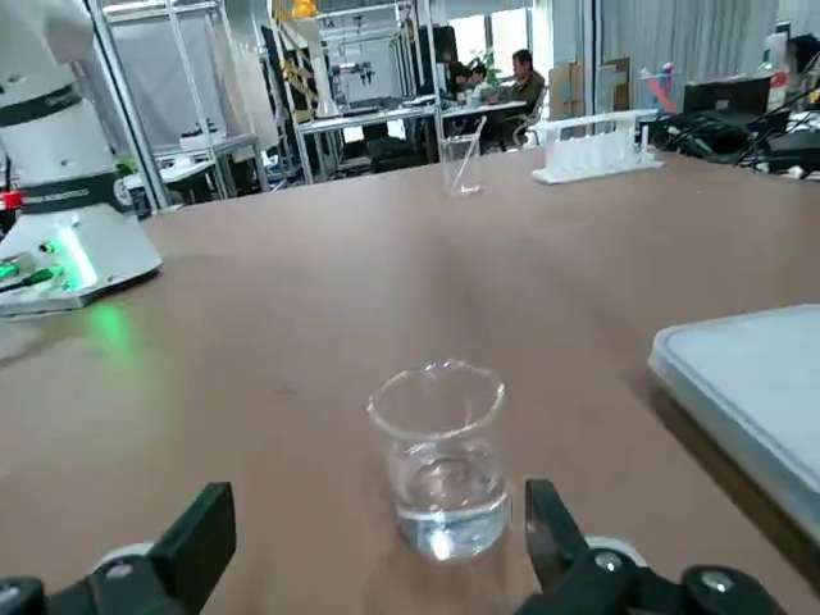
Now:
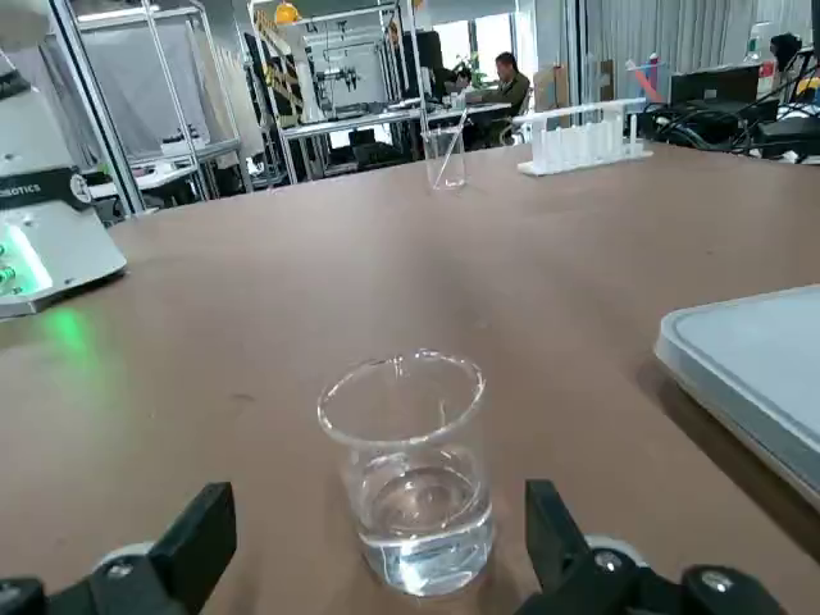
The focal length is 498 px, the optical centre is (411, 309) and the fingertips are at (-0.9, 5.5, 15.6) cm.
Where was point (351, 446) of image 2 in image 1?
[393, 437]
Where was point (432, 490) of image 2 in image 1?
[456, 475]
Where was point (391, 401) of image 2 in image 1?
[425, 402]
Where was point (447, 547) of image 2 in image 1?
[469, 521]
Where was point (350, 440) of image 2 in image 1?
[393, 432]
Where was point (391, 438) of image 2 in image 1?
[425, 432]
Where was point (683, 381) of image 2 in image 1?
[675, 393]
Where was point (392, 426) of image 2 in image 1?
[426, 422]
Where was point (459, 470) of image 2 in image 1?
[478, 460]
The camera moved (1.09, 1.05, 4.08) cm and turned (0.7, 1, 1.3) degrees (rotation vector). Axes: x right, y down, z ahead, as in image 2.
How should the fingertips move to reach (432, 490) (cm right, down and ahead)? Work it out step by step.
Same point in image 1: (456, 475)
Lens distortion: small
With the camera's turn undone = (456, 475) rotated by (-0.7, -1, -1.3) degrees = (451, 481)
Disparity in x = 451 − 432 = 19 px
Pixels from centre = 451 − 411 = 40 px
Depth = (focal length × move right − pixels from centre × move ahead) ÷ disparity = (498 × 1.09 − 40 × 4.08) ÷ 19 = (542.82 − 163.2) ÷ 19 = 379.62 ÷ 19 = 20.0 cm
Right of the camera = (x − centre x) × depth ÷ focal length = (432 − 411) × 20.0 ÷ 498 = 0.8 cm
Down from the camera = (y − centre y) × depth ÷ focal length = (490 − 309) × 20.0 ÷ 498 = 7.3 cm
From the fingertips = (right, down, depth) − fingertips = (0.8, 7.3, 20.0) − (-0.9, 5.5, 15.6) = (1.7, 1.8, 4.4) cm
Between the fingers? no
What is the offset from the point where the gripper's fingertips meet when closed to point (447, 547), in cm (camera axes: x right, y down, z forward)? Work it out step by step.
Same point in image 1: (469, 521)
Lens distortion: small
With the camera's turn undone = (469, 521) rotated by (-0.7, -1, -1.3) degrees = (465, 527)
Disparity in y = 527 − 547 = -20 px
Pixels from centre = 527 − 309 = 218 px
Depth = (focal length × move down − pixels from centre × move ahead) ÷ disparity = (498 × 1.05 − 218 × 4.08) ÷ (-20) = (522.9 − 889.44) ÷ (-20) = -366.54 ÷ (-20) = 18.3 cm
Right of the camera = (x − centre x) × depth ÷ focal length = (447 − 411) × 18.3 ÷ 498 = 1.3 cm
Down from the camera = (y − centre y) × depth ÷ focal length = (547 − 309) × 18.3 ÷ 498 = 8.7 cm
From the fingertips = (right, down, depth) − fingertips = (1.3, 8.7, 18.3) − (-0.9, 5.5, 15.6) = (2.2, 3.2, 2.7) cm
Between the fingers? no
